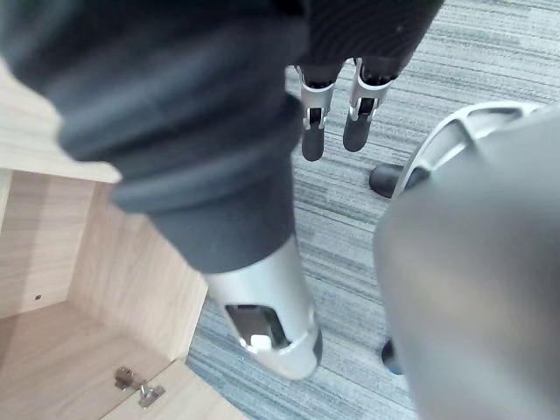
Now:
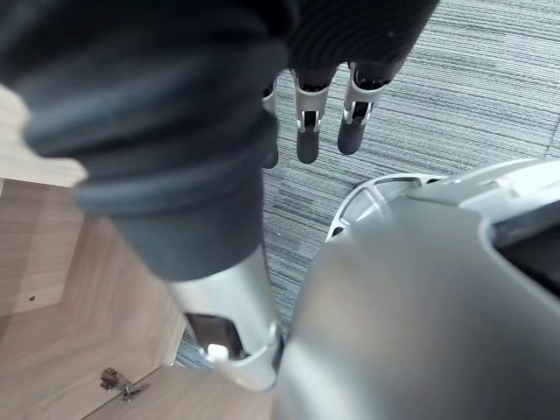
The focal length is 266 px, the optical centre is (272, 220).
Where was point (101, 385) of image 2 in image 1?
[116, 384]
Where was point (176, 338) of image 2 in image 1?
[189, 332]
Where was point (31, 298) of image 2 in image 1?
[37, 297]
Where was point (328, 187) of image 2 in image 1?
[343, 175]
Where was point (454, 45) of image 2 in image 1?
[476, 21]
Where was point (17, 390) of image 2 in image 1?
[30, 394]
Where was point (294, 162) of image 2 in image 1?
hidden
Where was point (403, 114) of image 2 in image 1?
[423, 95]
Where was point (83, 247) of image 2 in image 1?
[88, 242]
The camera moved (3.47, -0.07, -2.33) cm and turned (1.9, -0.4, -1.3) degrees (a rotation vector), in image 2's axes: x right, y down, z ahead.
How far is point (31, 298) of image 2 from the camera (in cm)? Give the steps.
In image 1: (37, 297)
Lens distortion: small
Corrected for the turn = (37, 297) rotated by (-1.9, 0.4, 1.3) degrees = (36, 301)
Parallax in x = 36 − 31 = 5 px, too small to triangulate
Depth ≈ 66.6 cm
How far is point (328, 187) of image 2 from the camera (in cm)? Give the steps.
In image 1: (343, 175)
Lens distortion: small
Corrected for the turn = (343, 175) rotated by (-1.9, 0.4, 1.3) degrees = (346, 186)
Parallax in x = 346 − 328 = 18 px
Pixels from centre = 346 − 272 = 74 px
Depth = (focal length × move right − pixels from centre × move ahead) / parallax = (266 × 3.47 − 74 × (-2.33)) / 18 = (923.02 − (-172.42)) / 18 = 1095.44 / 18 = 60.9 cm
